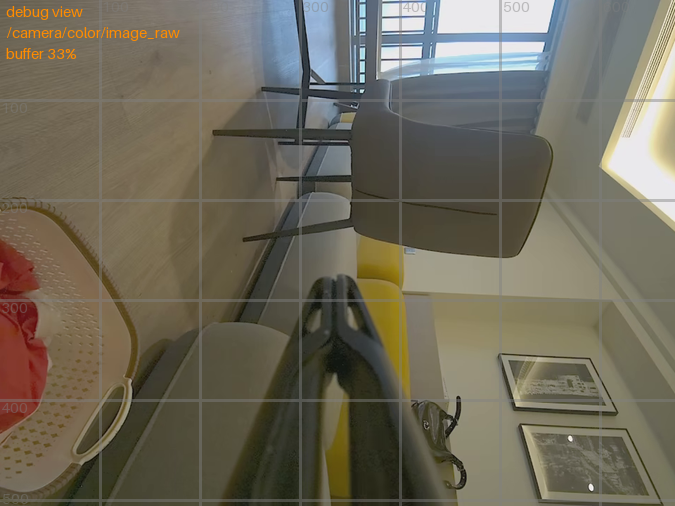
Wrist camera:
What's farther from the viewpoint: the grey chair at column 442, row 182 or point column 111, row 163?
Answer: the grey chair at column 442, row 182
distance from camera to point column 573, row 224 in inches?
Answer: 124.4 inches
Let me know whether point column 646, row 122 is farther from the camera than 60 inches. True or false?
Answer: true
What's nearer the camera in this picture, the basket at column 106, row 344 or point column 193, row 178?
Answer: the basket at column 106, row 344
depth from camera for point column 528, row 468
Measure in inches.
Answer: 75.9 inches
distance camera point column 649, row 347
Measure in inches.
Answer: 84.0 inches
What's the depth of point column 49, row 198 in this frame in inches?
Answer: 20.0 inches
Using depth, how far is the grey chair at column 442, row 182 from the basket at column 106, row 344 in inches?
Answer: 33.1 inches
